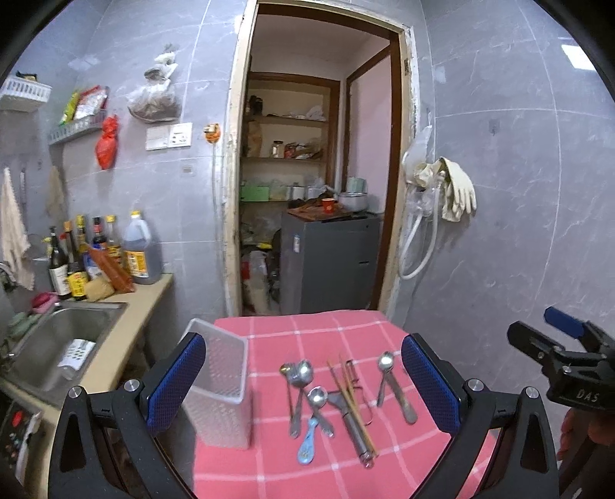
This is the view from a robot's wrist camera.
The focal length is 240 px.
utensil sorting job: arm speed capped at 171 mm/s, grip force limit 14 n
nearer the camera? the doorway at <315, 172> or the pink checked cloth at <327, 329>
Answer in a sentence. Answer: The pink checked cloth is nearer.
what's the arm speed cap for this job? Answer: 171 mm/s
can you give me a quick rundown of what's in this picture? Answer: it's a kitchen with grey tiled walls, a sink and bottles on the counter to the left, and a doorway at the back leading to some shelves. in the middle there's a pink checked cloth with spoons, chopsticks and other utensils on it, next to an empty white basket. black gripper parts with blue pads show at the edges.
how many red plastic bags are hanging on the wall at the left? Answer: there's one red bag hanging there.
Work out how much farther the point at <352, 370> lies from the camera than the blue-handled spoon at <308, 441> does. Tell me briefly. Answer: 15 centimetres behind.
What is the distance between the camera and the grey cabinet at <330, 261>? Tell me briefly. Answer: About 134 centimetres from the camera.
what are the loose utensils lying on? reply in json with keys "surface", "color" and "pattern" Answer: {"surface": "cloth-covered table", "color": "pink", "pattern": "white checked lines"}
